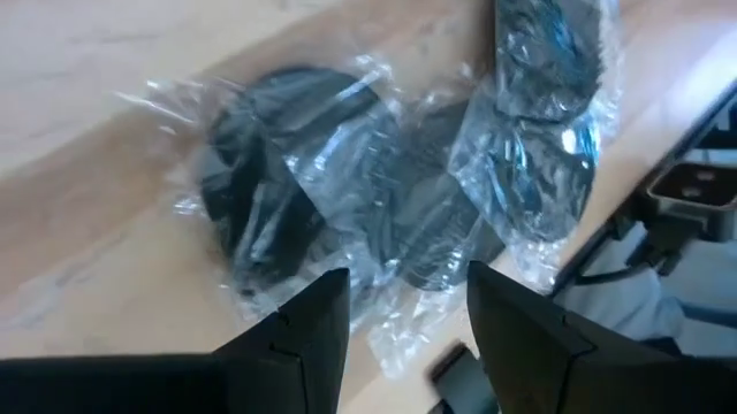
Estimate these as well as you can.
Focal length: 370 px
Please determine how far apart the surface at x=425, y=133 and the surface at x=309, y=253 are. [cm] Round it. Around 7 centimeters.
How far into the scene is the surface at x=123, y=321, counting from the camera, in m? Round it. The camera is 0.12 meters from the surface at x=123, y=321.
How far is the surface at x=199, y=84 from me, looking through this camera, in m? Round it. Roughly 0.12 meters from the viewpoint.
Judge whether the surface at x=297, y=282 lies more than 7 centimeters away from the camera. Yes
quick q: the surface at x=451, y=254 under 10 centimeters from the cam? No
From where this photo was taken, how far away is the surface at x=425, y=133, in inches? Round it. Estimated at 6 inches.
